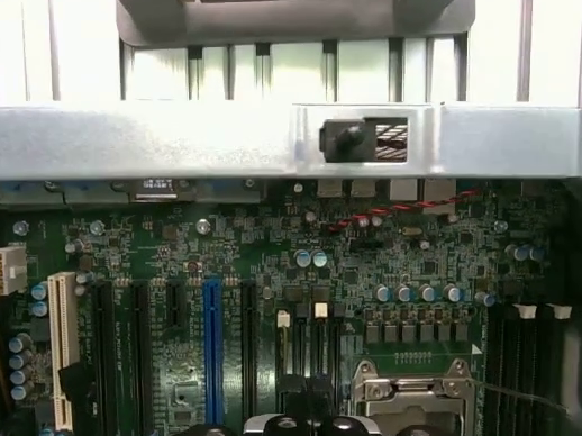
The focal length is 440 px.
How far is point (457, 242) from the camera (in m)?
0.255
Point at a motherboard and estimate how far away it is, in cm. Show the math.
Position in the image: (184, 306)
Opposite edges: (14, 353), (544, 290)
Apparent size = √((544 − 14)² + (353 − 290)²) = 534 px
Physical size ≈ 30.7 cm
Distance from the camera = focal length × physical size / apparent size = 440 × 30.7 / 534 = 25.3 cm
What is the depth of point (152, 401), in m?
0.255
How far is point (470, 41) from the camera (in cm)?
26.2
